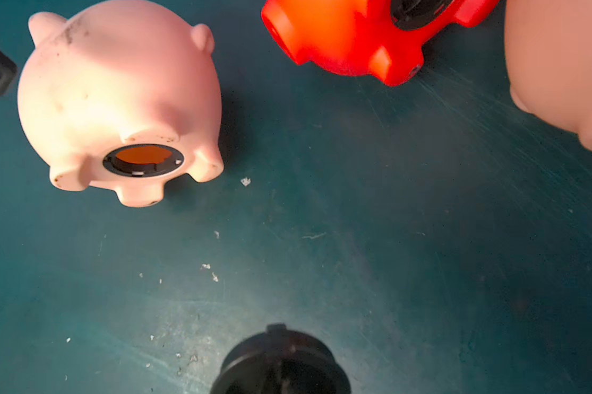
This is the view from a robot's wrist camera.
the peach-pink piggy bank at pixel column 118, row 86 breadth: 110 millimetres
the peach-pink piggy bank at pixel column 118, row 86 observed depth: 183 millimetres
